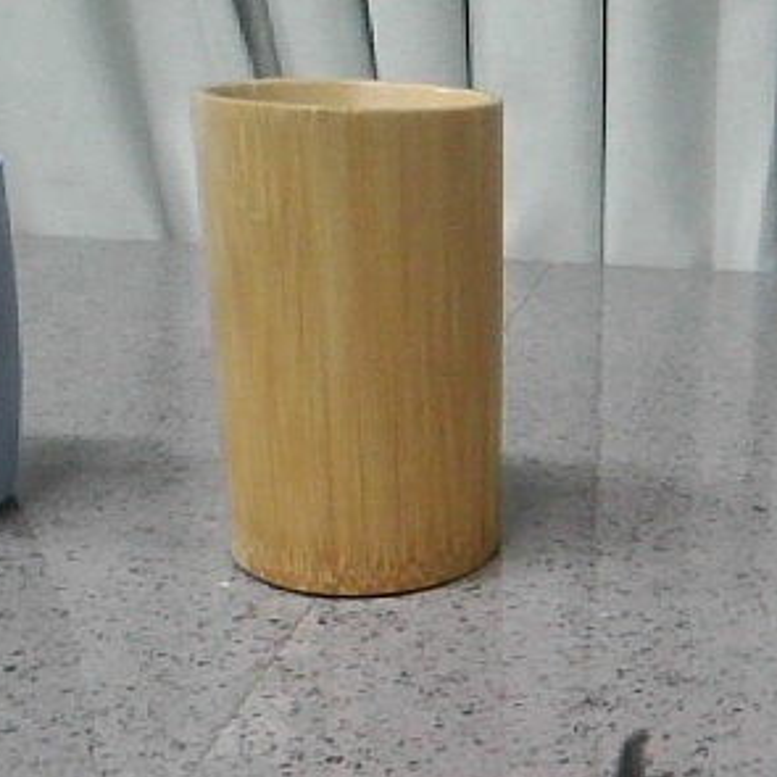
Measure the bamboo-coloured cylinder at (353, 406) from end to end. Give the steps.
Actual span: about 14.8 cm
Edges: (348, 84), (356, 595)
Span in pixels = sqrt((356 - 348)^2 + (595 - 84)^2) = 511 px
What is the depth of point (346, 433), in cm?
34.1
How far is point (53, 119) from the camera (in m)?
0.77
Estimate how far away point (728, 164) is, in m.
0.74
